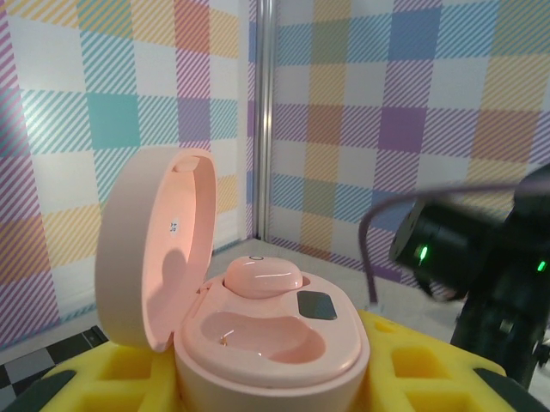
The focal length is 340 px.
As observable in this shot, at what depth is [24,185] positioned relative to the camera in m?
0.47

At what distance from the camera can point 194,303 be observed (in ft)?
0.26

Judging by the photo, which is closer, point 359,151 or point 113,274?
point 113,274

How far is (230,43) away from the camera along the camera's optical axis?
0.74 meters

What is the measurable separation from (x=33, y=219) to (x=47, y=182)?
0.06 meters

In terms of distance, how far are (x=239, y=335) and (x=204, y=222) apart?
4.2 cm

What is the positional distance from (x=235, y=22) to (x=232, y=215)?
1.463 ft

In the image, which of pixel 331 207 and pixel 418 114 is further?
pixel 331 207

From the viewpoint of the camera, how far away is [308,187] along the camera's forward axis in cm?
84.6

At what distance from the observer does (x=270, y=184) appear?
0.90 metres

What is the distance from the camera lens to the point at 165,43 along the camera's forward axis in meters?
0.61

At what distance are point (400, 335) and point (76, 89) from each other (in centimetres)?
57.4

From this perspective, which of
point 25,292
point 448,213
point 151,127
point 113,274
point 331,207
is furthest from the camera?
point 331,207

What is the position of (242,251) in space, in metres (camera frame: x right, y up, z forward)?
(-0.065, -0.106, 0.801)

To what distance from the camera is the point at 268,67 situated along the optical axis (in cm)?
81.5

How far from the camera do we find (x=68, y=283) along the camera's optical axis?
1.780 feet

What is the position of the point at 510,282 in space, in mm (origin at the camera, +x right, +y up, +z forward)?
(186, -59, 258)

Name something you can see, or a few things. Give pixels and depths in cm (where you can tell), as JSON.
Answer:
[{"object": "lid", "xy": [146, 250]}, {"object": "open pink pebble-shaped charging case", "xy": [265, 343], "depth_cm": 6.6}]
